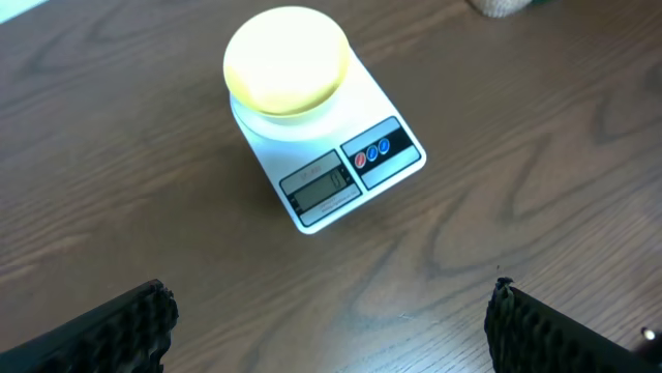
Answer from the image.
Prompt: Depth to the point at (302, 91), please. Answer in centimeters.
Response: 34.8

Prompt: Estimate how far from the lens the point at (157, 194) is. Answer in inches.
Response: 14.5

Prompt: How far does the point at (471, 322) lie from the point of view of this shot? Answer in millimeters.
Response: 313

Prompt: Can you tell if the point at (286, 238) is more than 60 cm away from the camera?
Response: nope

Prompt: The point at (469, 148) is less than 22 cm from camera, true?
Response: nope

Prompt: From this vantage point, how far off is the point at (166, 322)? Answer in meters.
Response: 0.093

